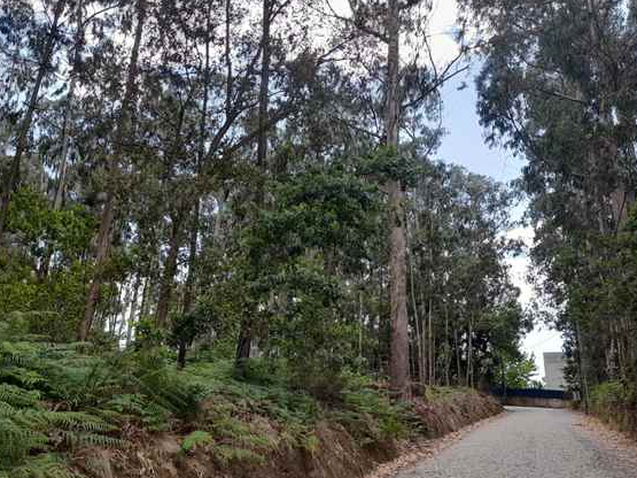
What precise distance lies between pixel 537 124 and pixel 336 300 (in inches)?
444

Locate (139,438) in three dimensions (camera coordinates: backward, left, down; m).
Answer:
(-3.87, 1.37, 1.53)

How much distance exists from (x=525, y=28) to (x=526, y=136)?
3110 mm

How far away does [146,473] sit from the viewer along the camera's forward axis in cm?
357

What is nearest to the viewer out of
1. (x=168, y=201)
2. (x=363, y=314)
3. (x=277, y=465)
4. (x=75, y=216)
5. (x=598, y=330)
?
(x=277, y=465)

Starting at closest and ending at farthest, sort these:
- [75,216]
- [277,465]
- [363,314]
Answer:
[277,465] → [75,216] → [363,314]

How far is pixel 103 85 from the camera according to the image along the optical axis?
10.5 metres

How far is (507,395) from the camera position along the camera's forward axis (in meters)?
40.5

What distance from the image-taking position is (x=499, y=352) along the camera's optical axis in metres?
32.1

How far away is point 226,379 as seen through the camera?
665 centimetres

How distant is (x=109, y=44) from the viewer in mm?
10503

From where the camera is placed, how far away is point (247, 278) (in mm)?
7809

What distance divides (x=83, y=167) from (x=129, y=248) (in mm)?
10291

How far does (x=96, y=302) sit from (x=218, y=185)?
3.18 metres

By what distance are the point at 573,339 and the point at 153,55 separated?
99.2 feet

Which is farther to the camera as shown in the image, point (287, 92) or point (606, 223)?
point (606, 223)

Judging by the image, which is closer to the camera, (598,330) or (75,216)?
(75,216)

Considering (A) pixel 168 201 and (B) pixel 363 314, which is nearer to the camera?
(A) pixel 168 201

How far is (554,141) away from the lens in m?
15.1

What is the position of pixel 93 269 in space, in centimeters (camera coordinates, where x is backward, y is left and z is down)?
(-939, 417, 56)

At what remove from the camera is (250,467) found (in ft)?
15.3

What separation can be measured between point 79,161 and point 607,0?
62.5ft

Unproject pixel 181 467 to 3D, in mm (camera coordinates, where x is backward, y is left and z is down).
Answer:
(-3954, 1068, 1781)
